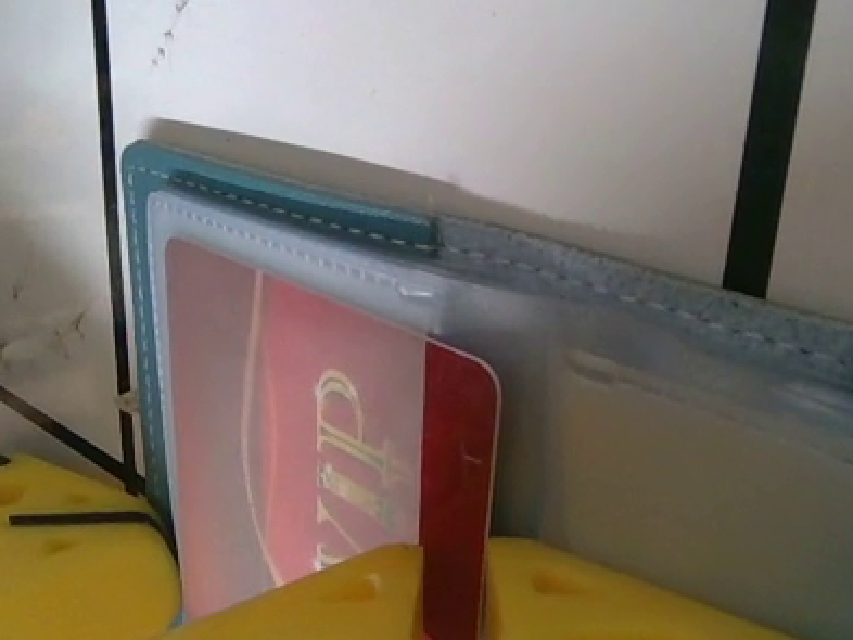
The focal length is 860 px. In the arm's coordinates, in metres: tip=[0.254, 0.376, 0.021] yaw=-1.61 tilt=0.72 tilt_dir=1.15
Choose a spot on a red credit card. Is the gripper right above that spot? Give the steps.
Red credit card: pixel (320, 391)
Going straight down, the gripper lands at: (456, 585)
Gap right in the picture ≈ -0.018 m
Gap up in the picture ≈ 0.019 m
Picture right, in the arm's axes = (cos(yaw), sin(yaw)) = (cos(-1.61), sin(-1.61)) = (-0.039, -0.999)
Picture up, in the arm's axes = (-sin(yaw), cos(yaw)) = (0.999, -0.039)
Move = gap right * picture right + gap up * picture up = -0.018 * (-0.039, -0.999) + 0.019 * (0.999, -0.039) = (0.020, 0.017) m
Target = tip + move = (0.254, 0.376) + (0.020, 0.017) = (0.274, 0.393) m
Length of the move = sqrt(0.020^2 + 0.017^2) = 0.026 m
Lined up (within 0.02 m)? 0.026 >= 0.02, so no
